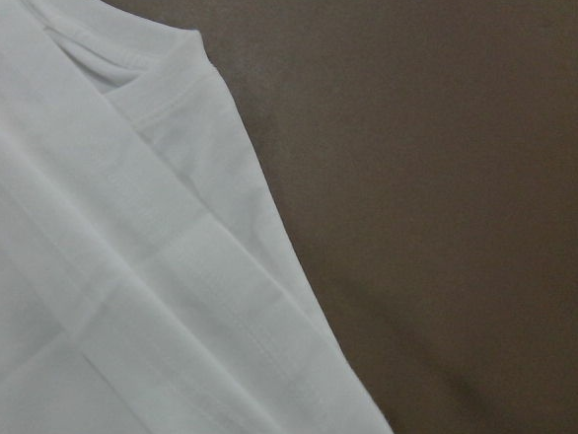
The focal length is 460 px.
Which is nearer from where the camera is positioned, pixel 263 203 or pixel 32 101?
pixel 263 203

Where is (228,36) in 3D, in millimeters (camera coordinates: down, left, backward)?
(-88, 29, -222)

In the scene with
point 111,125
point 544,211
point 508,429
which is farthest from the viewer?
point 111,125

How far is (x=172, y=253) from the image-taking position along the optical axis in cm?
18.9

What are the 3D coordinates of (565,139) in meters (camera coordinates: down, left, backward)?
(-0.032, -0.116, -0.193)

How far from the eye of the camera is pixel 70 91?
0.214 metres

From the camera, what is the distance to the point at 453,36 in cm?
21.2

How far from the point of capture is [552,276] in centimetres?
17.7

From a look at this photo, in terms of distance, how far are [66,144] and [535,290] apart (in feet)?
0.675

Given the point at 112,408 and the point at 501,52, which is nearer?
the point at 112,408

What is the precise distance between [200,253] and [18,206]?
8.5cm

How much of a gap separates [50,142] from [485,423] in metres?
0.213

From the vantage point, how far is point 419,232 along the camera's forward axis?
7.31 inches

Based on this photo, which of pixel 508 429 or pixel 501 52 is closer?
pixel 508 429

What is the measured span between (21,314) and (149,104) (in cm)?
10.5

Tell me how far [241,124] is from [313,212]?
53 mm

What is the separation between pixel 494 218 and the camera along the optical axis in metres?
0.185

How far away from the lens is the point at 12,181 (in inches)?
7.93

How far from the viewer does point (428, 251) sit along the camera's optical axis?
18.3 cm

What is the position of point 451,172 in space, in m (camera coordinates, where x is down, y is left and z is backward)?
(-0.019, -0.068, -0.193)

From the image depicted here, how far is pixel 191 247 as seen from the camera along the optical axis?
19.0 cm

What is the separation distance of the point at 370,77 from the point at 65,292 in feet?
0.532

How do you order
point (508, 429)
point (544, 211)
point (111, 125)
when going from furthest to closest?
point (111, 125) → point (544, 211) → point (508, 429)
